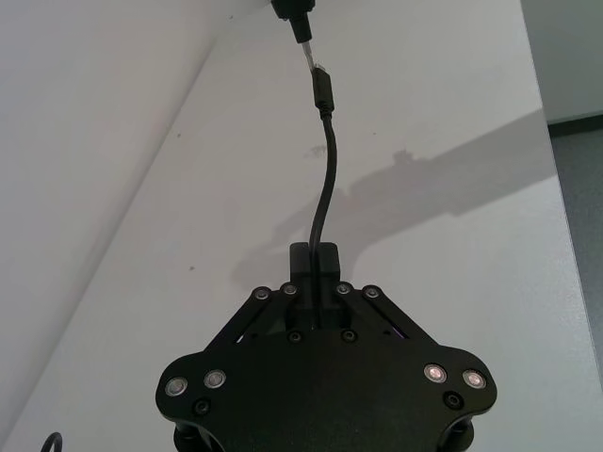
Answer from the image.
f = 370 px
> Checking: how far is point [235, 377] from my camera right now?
11.1 centimetres.
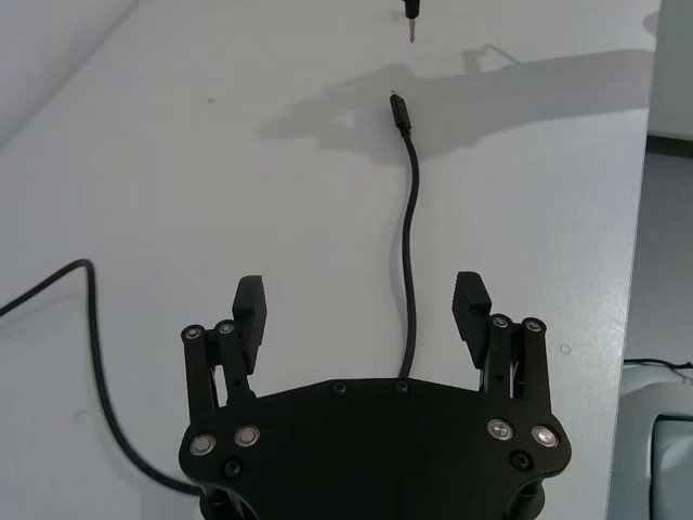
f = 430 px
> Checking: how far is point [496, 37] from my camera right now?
41.5 centimetres.
